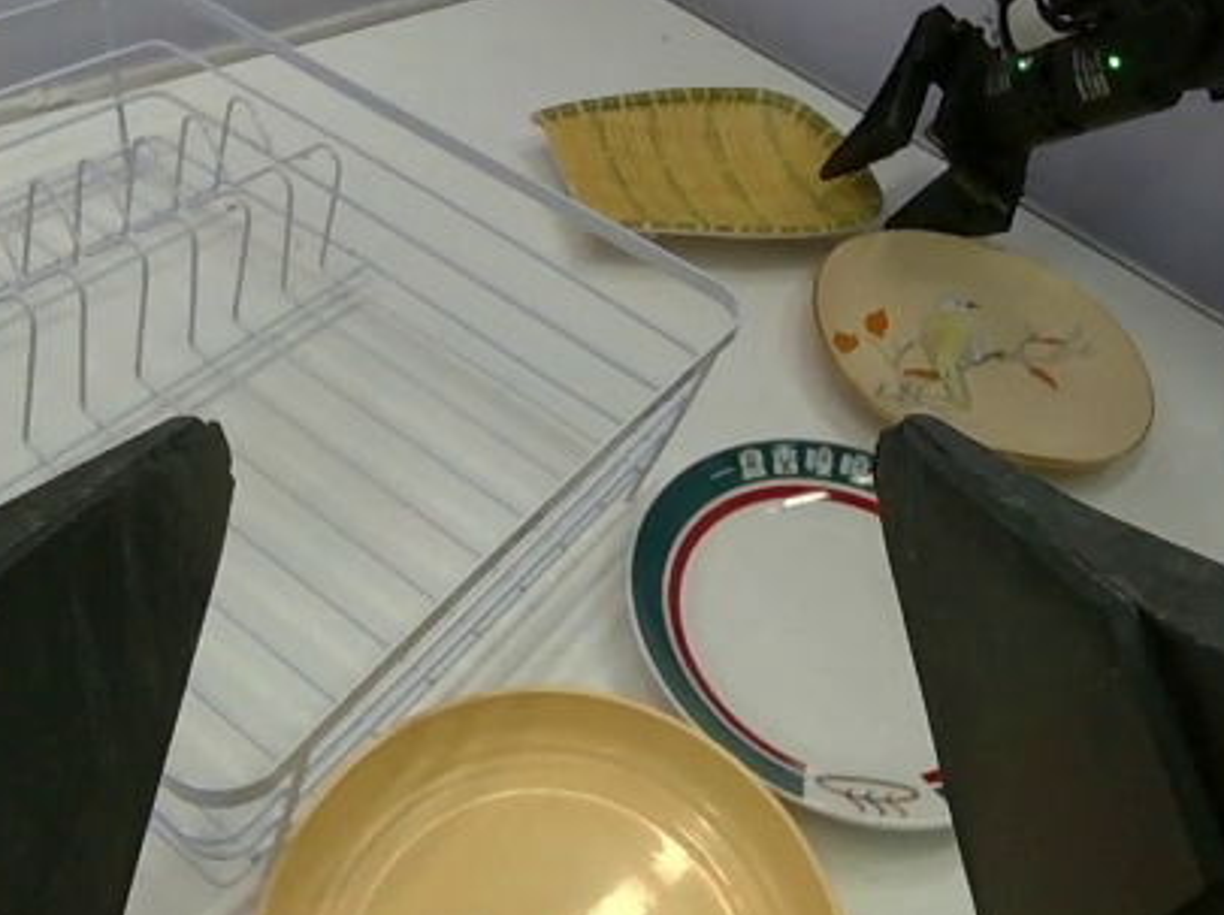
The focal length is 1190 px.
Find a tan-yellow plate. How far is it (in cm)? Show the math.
Pixel: (539, 847)
Edges: (285, 848), (808, 848)
Span in pixels = 808 - 285 = 523 px
Actual span ~ 18.5 cm
Depth = focal length * actual span / span in pixels = 1190 * 18.5 / 523 = 42.1 cm
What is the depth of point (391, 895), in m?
0.406
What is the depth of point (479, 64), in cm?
87.3
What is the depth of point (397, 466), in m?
0.562
